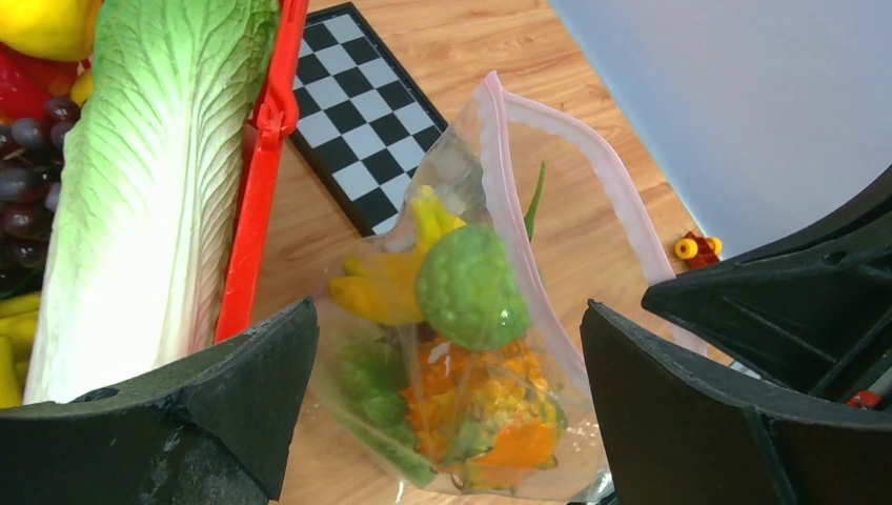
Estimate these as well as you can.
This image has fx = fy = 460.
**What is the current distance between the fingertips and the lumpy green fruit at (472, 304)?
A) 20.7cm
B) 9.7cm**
B)

